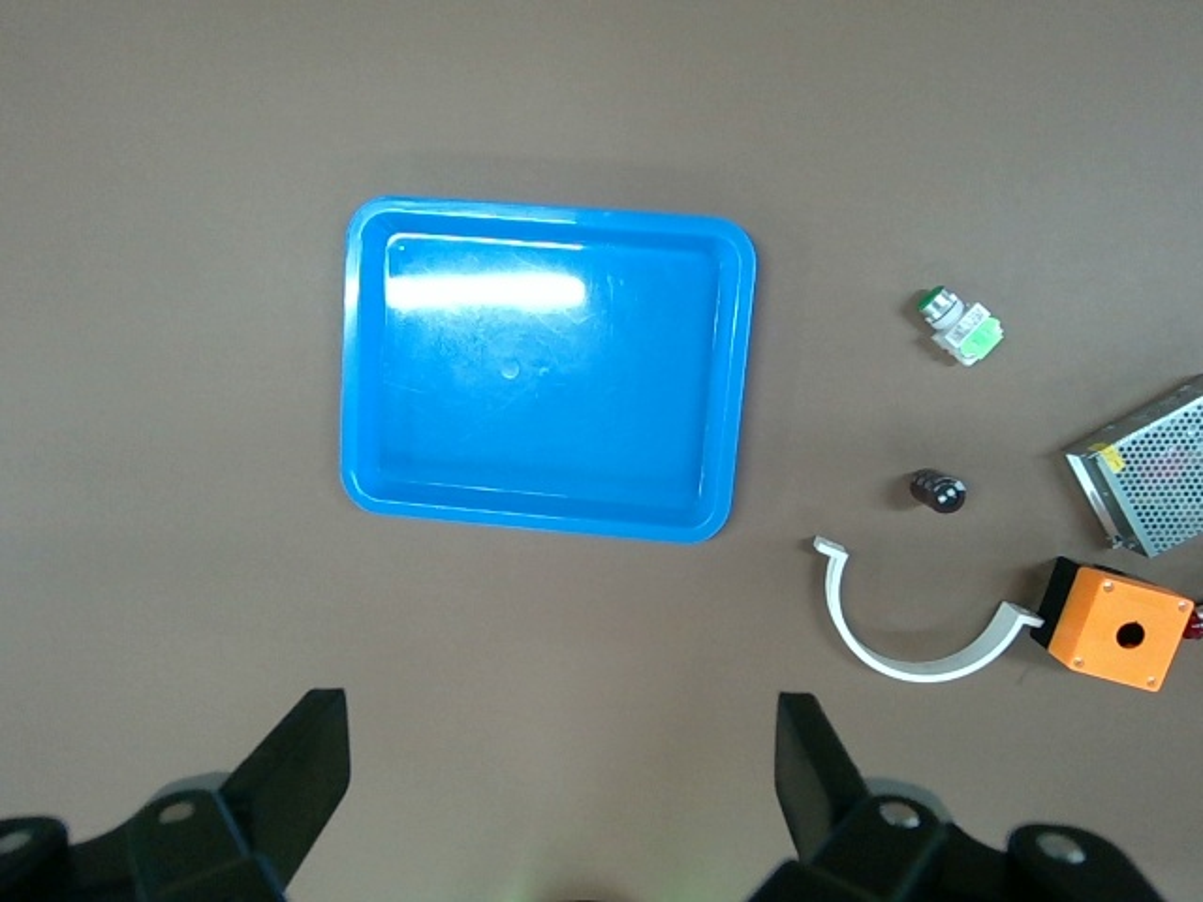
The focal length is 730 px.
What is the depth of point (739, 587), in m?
0.64
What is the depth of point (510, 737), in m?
0.68
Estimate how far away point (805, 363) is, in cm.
61.0
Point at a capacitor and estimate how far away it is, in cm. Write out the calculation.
Pixel: (937, 489)
Edges: (912, 477), (963, 503)
Apparent span = sqrt((963 - 912)^2 + (503 - 477)^2) = 57 px
True span ≈ 4.4 cm
Distance from the camera = focal length * true span / apparent span = 730 * 4.4 / 57 = 56.4 cm
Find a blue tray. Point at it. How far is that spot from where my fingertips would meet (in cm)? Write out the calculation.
Where the fingertips would meet: at (561, 734), depth ≈ 16.4 cm
Blue tray: at (546, 357), depth ≈ 62.3 cm
Ahead = object depth - fingertip depth = 62.3 - 16.4 = 45.9 cm
Right of the fingertips ≈ -4.2 cm
Down from the fingertips ≈ -14.9 cm
Straight-line distance = sqrt(ahead^2 + right^2 + down^2) = sqrt(45.9^2 + (-4.2)^2 + (-14.9)^2) = 48.4 cm
